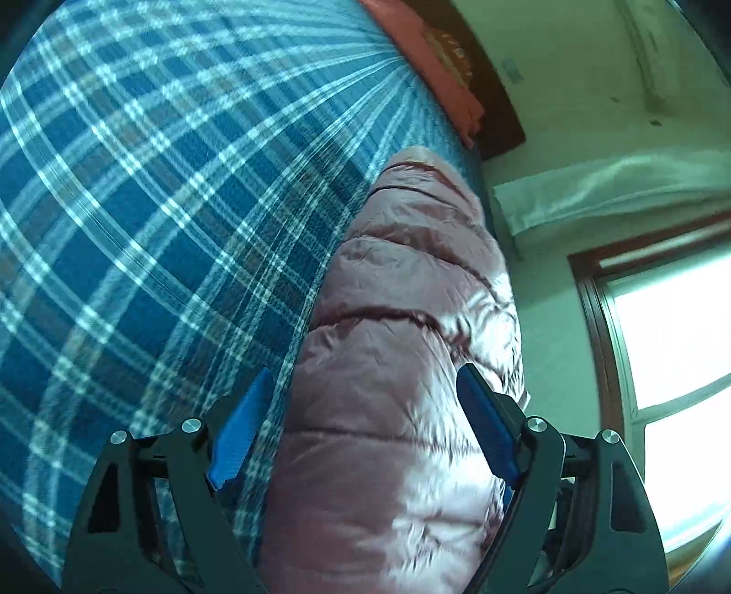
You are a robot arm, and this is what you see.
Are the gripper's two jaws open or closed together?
The gripper's jaws are open.
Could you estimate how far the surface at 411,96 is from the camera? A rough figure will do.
About 0.59m
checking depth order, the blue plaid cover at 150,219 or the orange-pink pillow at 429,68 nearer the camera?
The blue plaid cover
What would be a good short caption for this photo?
Gripper above a bedroom scene
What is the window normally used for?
Letting in light and air
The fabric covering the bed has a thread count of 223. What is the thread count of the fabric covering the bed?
The fabric covering the bed has a thread count of 223.
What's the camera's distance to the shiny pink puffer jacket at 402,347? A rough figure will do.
About 0.14m
